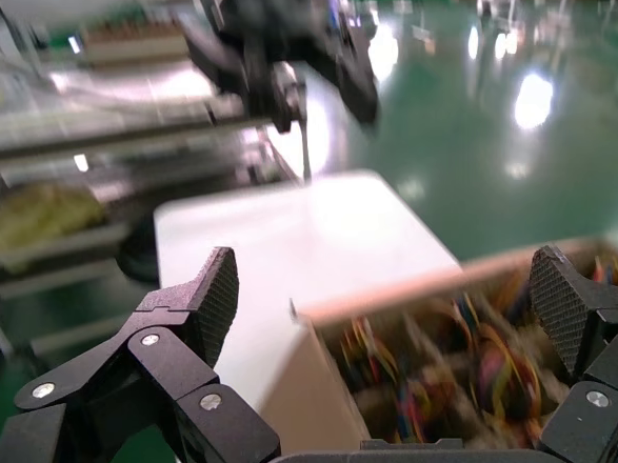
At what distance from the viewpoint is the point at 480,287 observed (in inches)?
19.02

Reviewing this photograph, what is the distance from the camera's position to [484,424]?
36.0 cm

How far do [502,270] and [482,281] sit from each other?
1.09 inches

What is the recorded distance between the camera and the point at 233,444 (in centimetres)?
7.4

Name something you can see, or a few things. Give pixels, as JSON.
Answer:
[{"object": "white table", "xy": [294, 242]}]

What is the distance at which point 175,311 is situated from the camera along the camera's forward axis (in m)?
0.116

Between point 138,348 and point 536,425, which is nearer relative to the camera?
point 138,348

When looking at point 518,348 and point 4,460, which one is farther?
point 518,348

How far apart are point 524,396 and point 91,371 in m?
0.373

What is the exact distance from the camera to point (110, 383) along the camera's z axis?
0.097 metres

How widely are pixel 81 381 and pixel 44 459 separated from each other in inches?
0.74

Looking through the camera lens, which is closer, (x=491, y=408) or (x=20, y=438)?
(x=20, y=438)

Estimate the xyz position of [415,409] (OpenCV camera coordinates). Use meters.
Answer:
(0.087, 0.145, 0.365)

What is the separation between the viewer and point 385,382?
0.396 metres

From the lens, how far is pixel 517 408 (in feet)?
1.208

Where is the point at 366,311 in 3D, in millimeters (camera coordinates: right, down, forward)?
(57, 79, 446)

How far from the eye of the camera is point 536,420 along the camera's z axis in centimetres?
36.4
